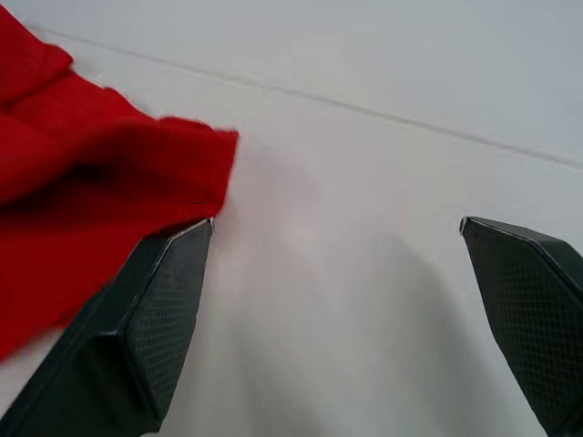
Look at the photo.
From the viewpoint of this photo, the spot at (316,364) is 4.0in away.
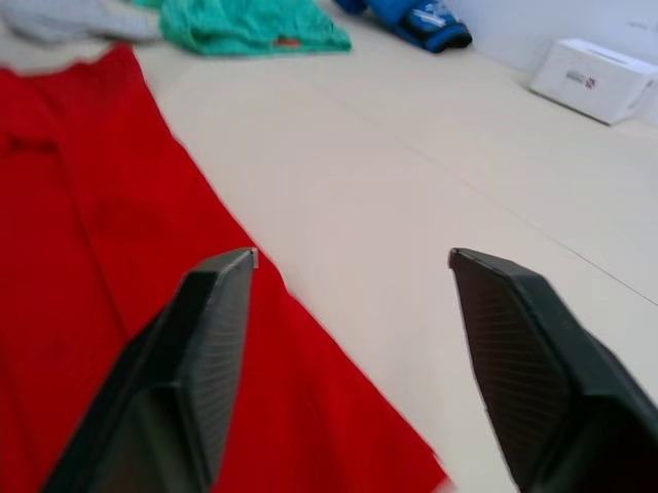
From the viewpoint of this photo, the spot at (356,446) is 5.8in away.
